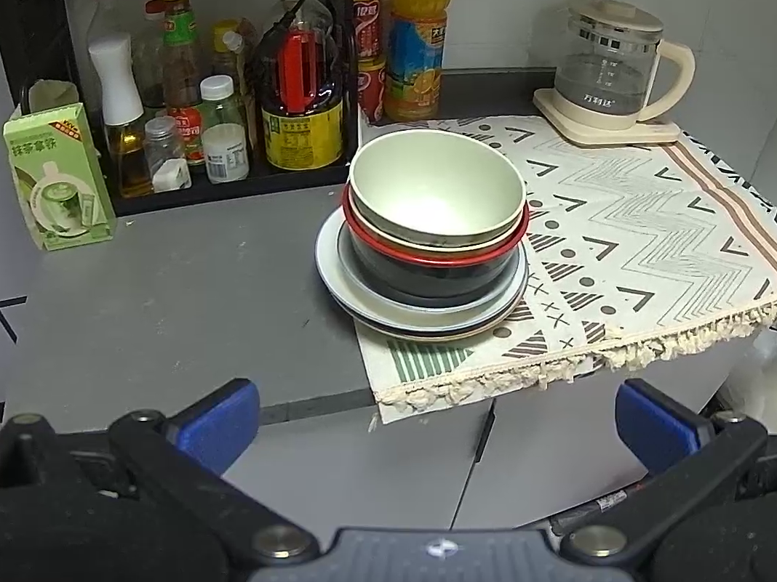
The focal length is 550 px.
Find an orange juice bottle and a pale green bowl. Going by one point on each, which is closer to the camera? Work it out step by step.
Orange juice bottle: at (417, 31), depth ≈ 69.2 cm
Pale green bowl: at (437, 187), depth ≈ 51.9 cm
Comparison: 51.9 < 69.2
Answer: pale green bowl
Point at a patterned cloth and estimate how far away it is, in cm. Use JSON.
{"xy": [656, 235], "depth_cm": 64.9}
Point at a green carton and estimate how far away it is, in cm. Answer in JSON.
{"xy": [56, 176], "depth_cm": 47.9}
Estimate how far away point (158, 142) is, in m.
0.56
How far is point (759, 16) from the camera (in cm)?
96.3
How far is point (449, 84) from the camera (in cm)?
83.6
